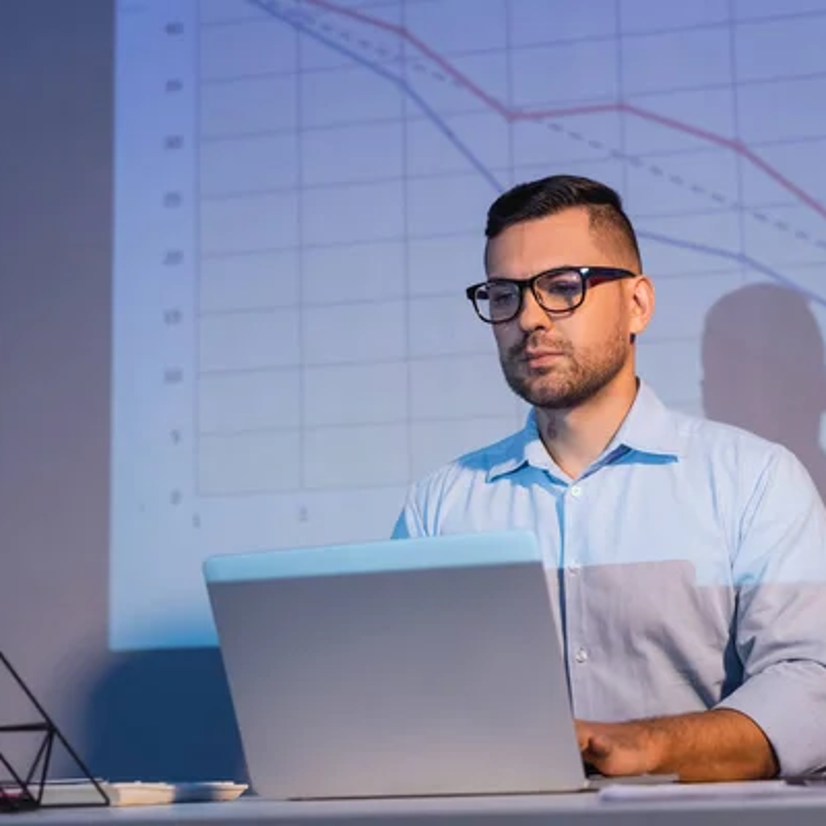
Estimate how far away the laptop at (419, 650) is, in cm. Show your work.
Edge pixels: (224, 664), (565, 664)
True size: about 27.4 cm
Size in the image = 565 - 224 = 341 px
Focal length: about 2800 px
Distance from the camera = focal length * true size / size in the image = 2800 * 27.4 / 341 = 225.0 cm
